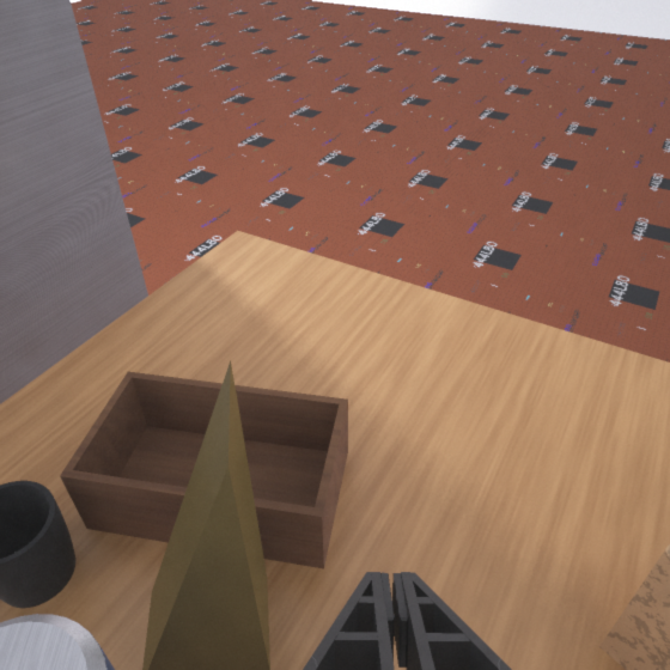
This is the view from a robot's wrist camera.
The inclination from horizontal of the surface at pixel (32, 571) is 87 degrees.
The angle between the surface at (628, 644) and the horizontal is 90 degrees.
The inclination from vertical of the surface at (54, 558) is 4 degrees.
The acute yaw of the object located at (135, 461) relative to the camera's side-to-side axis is 10 degrees.
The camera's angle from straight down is 50 degrees.
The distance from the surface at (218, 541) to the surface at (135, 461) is 191 mm.
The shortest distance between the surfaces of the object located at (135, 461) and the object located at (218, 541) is 10 mm.
